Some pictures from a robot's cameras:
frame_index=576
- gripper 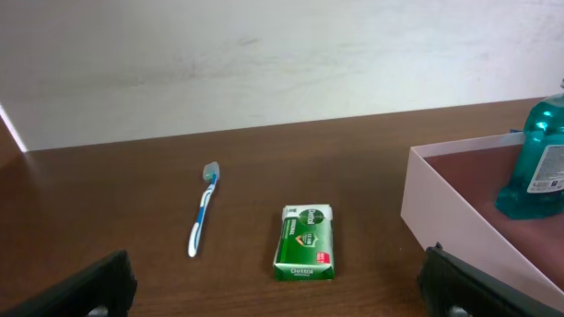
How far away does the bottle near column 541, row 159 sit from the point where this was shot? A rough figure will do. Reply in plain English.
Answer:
I'd say 28 cm.
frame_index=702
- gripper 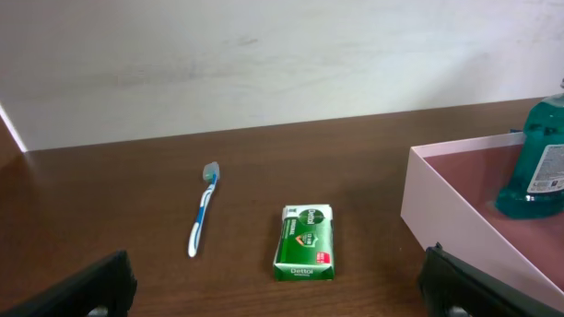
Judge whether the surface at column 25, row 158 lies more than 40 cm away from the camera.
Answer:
yes
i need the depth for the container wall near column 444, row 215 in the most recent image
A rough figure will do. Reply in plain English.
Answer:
Looks like 26 cm.
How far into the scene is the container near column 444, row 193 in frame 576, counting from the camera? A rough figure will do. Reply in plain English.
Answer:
About 26 cm.
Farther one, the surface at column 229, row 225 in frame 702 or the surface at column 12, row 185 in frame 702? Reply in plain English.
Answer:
That's the surface at column 12, row 185 in frame 702.
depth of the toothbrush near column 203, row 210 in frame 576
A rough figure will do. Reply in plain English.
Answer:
About 39 cm.
